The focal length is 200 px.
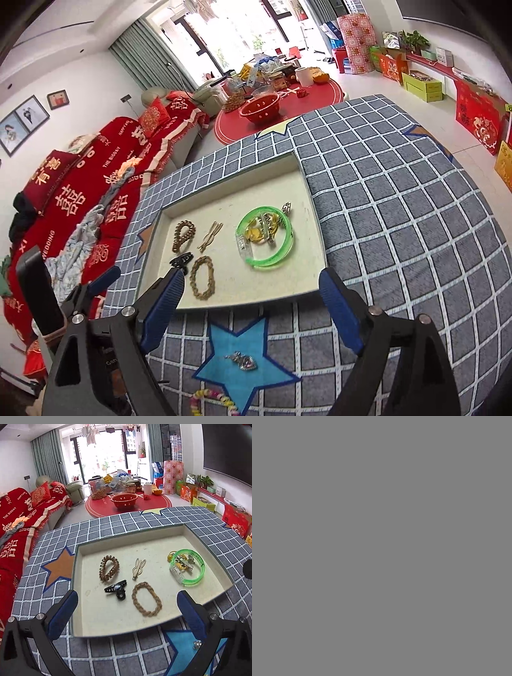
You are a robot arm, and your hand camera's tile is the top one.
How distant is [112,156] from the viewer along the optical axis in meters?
1.524

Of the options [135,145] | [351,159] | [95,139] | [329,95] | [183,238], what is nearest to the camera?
[351,159]

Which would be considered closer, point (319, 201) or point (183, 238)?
point (319, 201)

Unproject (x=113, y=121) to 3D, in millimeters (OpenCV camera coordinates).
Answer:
(-1601, -1133, 1668)

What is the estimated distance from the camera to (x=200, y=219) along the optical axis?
0.350m

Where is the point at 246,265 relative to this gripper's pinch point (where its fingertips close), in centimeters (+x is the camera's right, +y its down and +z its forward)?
(-0.6, 2.2, 11.7)

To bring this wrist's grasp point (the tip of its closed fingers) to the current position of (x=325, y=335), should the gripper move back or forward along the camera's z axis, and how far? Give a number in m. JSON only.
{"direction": "forward", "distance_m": 0.027}

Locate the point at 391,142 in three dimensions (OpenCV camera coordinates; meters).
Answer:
(0.228, -0.124, 0.243)

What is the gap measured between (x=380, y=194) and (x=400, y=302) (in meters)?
0.136

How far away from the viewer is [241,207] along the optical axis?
0.315m

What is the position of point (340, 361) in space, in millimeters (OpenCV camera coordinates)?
(84, 133, 134)

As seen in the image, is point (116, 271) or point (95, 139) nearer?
point (116, 271)

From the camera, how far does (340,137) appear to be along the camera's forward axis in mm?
306

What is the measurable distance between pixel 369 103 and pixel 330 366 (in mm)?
473

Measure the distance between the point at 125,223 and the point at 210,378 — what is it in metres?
1.032

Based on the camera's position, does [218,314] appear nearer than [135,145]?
Yes

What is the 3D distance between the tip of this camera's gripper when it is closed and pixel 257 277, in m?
0.106

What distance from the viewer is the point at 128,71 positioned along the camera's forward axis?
2.185m

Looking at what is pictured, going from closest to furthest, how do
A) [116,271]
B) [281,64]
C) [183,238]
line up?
[116,271] < [183,238] < [281,64]

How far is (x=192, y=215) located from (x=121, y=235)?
815 mm

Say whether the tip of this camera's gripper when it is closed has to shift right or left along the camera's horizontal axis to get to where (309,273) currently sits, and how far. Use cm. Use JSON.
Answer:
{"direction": "right", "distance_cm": 6.3}

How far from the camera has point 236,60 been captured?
3388mm

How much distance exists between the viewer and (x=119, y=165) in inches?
60.47

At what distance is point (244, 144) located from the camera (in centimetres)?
44.8

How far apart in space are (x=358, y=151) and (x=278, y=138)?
17.8cm

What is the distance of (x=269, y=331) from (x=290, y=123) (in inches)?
16.29

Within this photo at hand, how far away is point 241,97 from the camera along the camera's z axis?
101.5 cm
